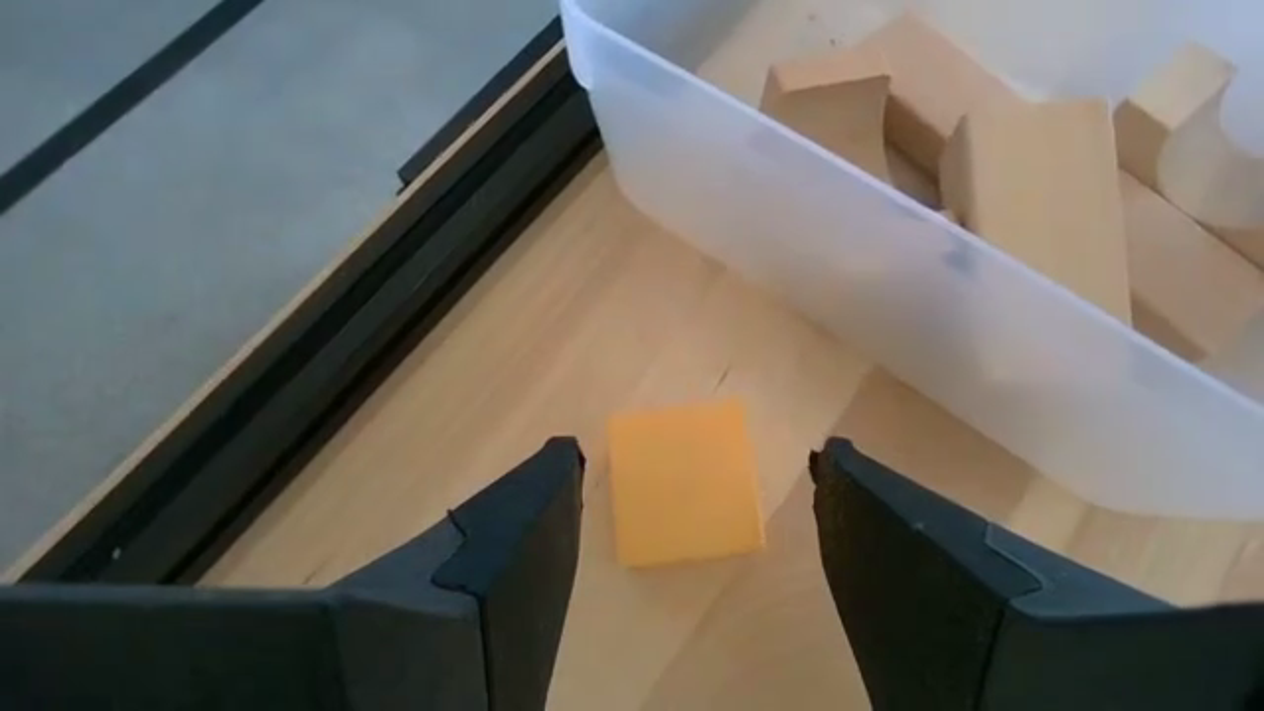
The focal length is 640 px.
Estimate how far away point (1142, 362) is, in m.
0.104
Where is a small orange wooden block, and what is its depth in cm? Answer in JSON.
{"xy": [682, 453], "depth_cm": 14.0}
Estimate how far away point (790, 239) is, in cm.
14.4
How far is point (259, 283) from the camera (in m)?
0.802
